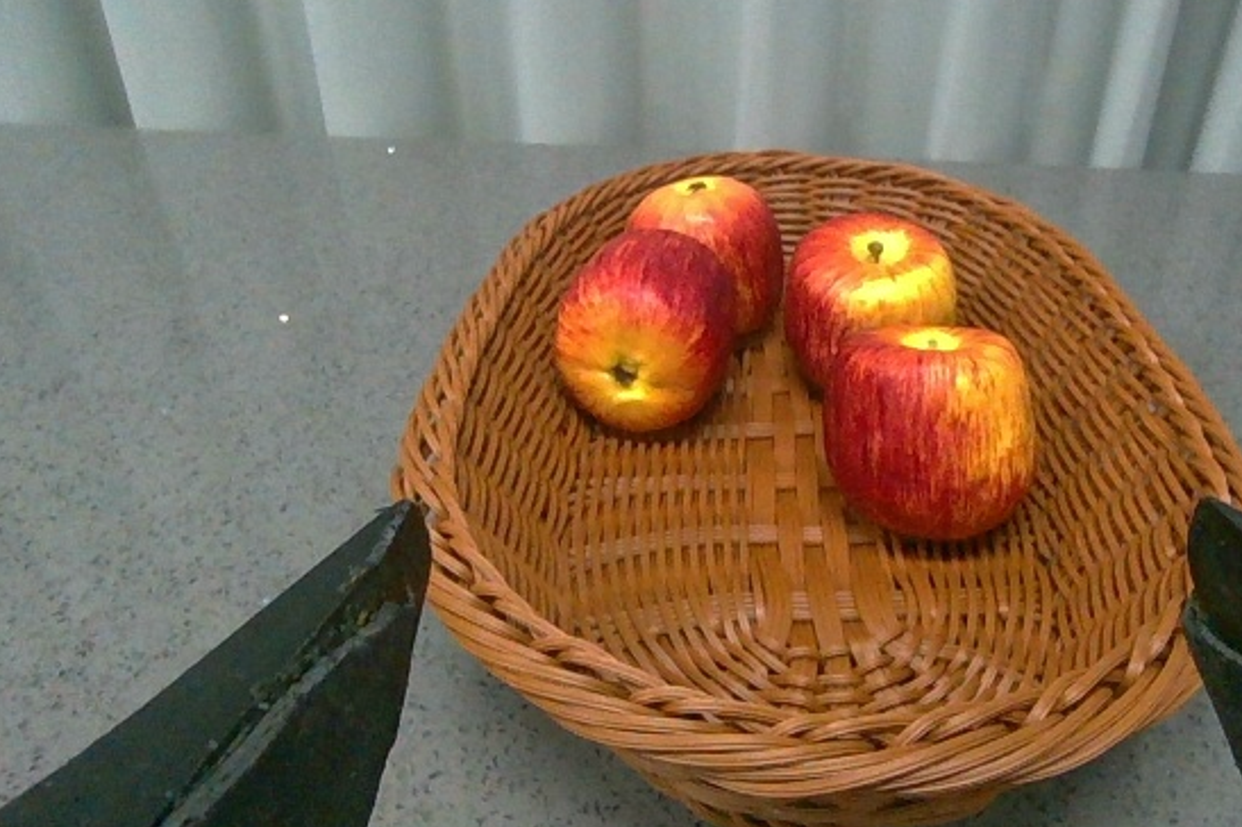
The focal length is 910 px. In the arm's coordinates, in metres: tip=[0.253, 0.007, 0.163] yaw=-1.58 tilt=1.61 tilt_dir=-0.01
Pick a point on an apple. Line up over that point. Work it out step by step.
Apple: at (927, 403)
Going straight down, the gripper lands: below the image
Offset right in the image ≈ 0.056 m
Offset up in the image ≈ 0.143 m
Image right, in the arm's axes = (cos(yaw), sin(yaw)) = (cos(-1.58), sin(-1.58)) = (-0.009, -1.000)
Image up, in the arm's axes = (-sin(yaw), cos(yaw)) = (1.000, -0.009)
Move = offset right · image right + offset up · image up = 0.056 · (-0.009, -1.000) + 0.143 · (1.000, -0.009) = (0.142, -0.057) m
Goal = tip + move = (0.253, 0.007) + (0.142, -0.057) = (0.395, -0.050) m
Length of the move = √(0.142² + (-0.057)²) = 0.153 m
Lined up before the move (within 0.02 m)? 0.153 ≥ 0.02, so no
